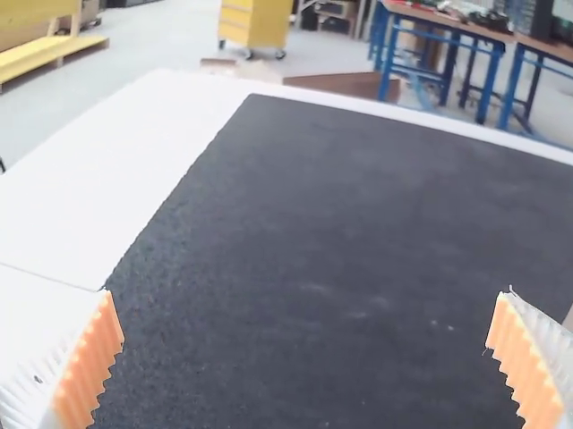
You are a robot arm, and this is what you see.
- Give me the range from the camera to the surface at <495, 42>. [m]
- About 2.924 meters.
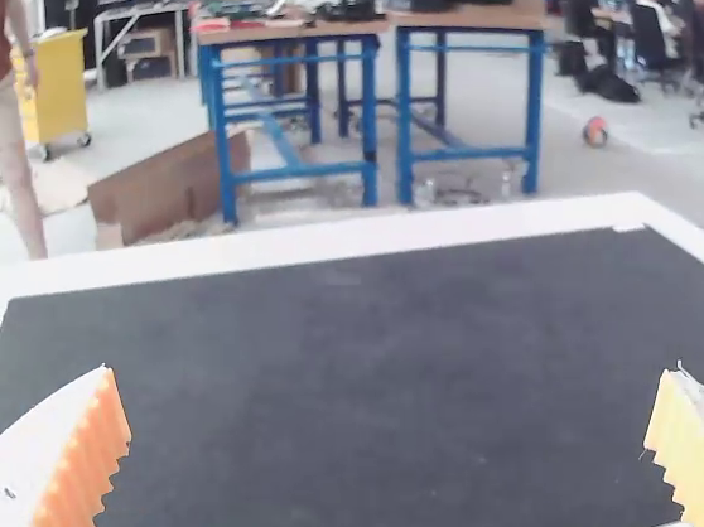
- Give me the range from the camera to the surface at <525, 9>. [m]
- About 3.295 meters.
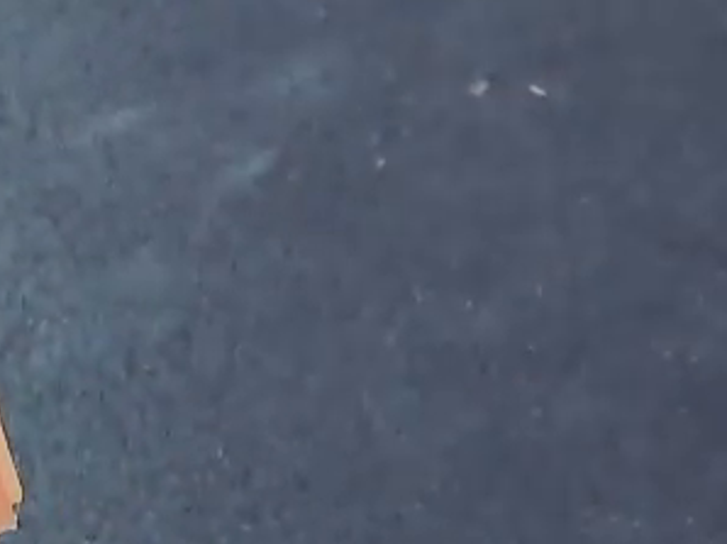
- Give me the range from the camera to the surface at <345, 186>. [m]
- About 0.376 meters.
